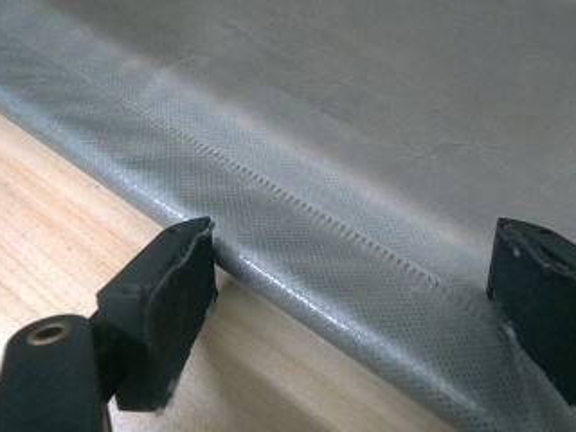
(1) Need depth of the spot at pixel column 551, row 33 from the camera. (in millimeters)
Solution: About 156 millimeters.
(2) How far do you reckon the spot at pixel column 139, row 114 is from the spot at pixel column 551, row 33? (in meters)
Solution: That's roughly 0.168 meters.
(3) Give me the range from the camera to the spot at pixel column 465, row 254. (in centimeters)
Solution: It's roughly 9.3 centimeters from the lens.
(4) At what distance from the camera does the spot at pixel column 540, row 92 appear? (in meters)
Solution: About 0.132 meters.
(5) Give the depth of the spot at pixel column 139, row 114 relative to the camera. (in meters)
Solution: The depth is 0.137 meters.
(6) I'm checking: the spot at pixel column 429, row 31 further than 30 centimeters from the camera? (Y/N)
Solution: N
